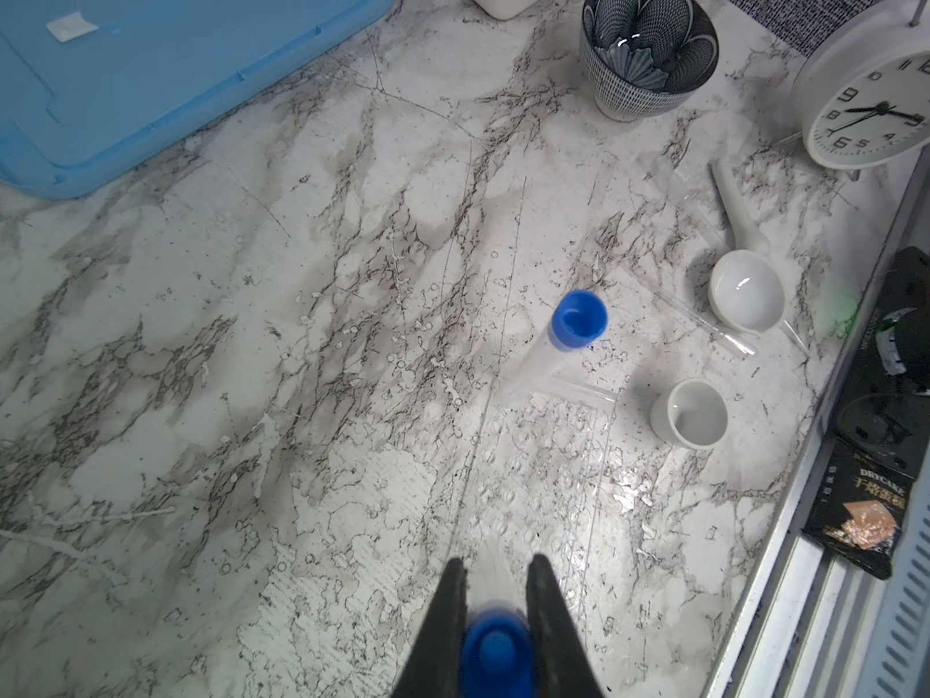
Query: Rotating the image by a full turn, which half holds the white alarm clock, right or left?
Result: right
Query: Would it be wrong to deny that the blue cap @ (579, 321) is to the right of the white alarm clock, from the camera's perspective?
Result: no
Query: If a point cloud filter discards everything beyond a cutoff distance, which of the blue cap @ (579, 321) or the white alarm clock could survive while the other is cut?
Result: the blue cap
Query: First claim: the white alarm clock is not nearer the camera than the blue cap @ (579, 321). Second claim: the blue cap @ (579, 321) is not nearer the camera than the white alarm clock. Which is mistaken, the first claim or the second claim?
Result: the second claim
